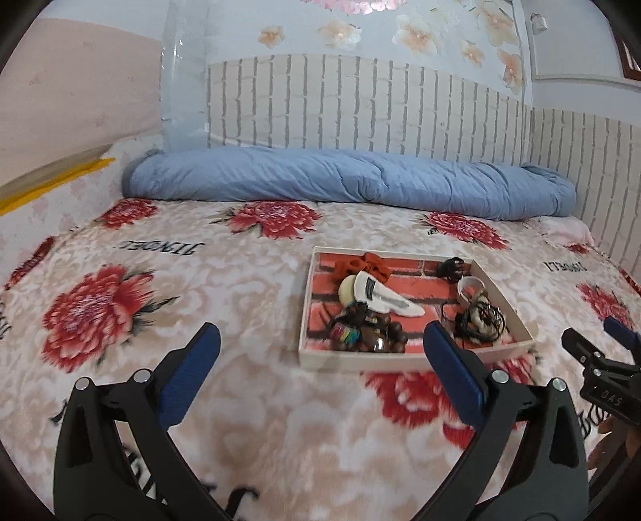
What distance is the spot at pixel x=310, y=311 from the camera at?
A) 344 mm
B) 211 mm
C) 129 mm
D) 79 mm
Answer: A
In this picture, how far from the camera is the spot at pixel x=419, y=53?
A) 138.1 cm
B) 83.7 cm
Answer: B
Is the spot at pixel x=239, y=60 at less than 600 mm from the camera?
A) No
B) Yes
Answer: A
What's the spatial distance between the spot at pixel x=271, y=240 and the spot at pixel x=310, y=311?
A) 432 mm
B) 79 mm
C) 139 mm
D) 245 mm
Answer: D
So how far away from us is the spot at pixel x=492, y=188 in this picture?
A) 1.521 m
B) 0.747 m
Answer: B
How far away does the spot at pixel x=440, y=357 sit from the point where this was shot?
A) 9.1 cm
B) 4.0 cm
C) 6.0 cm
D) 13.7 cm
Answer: A
